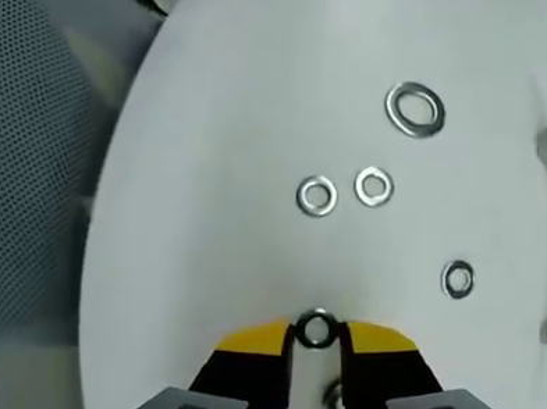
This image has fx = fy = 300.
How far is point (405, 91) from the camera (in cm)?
15.3
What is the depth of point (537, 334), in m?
0.11
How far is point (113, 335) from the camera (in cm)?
11.9
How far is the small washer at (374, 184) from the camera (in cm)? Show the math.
Real size: about 1.9 cm
Endpoints: (374, 167), (374, 206)
Size in the image = 206 - 167 = 39 px
Distance from the camera = focal length * real size / size in the image = 300 * 1.9 / 39 = 14.6 cm
